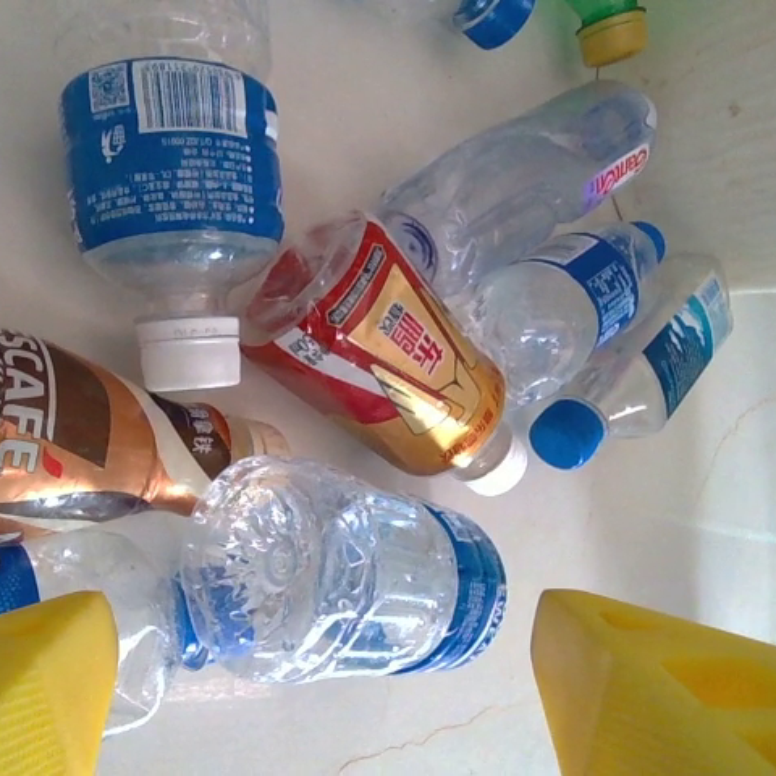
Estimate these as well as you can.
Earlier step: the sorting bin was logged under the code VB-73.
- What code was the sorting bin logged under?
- VB-73
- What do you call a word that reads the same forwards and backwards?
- It is called a palindrome.
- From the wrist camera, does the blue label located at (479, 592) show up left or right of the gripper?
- right
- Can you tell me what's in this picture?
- Several plastic drink bottles, many with blue labels, lie in a pale container or on a pale surface, with two yellow gripper fingers at the bottom edge.
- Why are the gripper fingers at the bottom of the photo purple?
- They're yellow, not purple.
